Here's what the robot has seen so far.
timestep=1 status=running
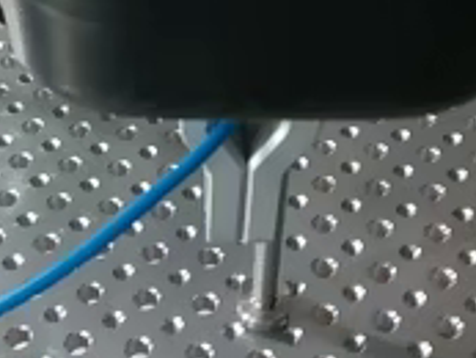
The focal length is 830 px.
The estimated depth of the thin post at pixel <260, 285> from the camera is 26.8 centimetres.
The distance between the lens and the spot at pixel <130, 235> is 30.3 centimetres.
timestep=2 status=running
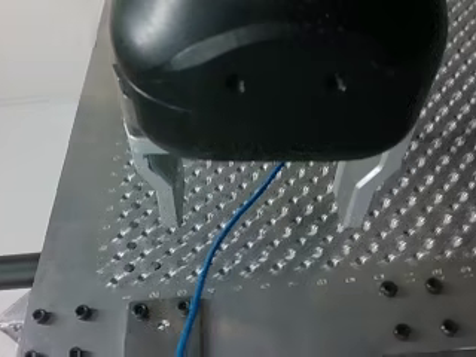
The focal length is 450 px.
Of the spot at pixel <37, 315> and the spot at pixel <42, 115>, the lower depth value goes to the spot at pixel <37, 315>.
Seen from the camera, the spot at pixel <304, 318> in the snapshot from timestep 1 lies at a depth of 28.2 centimetres.
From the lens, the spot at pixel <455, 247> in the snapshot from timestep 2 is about 33.2 centimetres away.
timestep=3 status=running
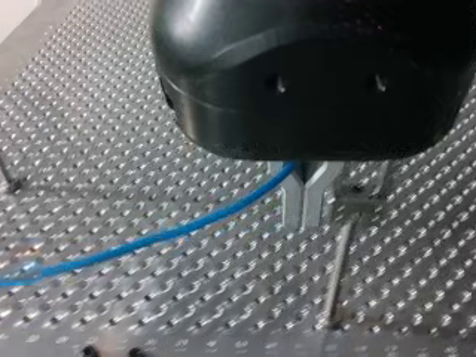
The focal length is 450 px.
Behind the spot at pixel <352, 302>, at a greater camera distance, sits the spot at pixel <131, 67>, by 25.7 centimetres.
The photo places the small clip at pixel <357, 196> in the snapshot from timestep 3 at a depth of 22.9 centimetres.
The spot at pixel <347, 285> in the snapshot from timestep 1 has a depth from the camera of 29.2 centimetres.
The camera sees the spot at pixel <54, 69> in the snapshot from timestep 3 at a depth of 57.8 centimetres.
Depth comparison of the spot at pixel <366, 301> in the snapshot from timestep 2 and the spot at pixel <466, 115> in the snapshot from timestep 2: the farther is the spot at pixel <466, 115> in the snapshot from timestep 2.
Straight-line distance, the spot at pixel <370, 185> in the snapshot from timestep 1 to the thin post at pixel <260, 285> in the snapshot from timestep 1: 7.7 centimetres.
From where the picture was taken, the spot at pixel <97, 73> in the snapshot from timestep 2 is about 50.9 centimetres away.
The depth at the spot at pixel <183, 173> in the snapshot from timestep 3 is 43.1 centimetres.
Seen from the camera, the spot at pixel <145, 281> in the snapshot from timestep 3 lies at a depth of 34.3 centimetres.
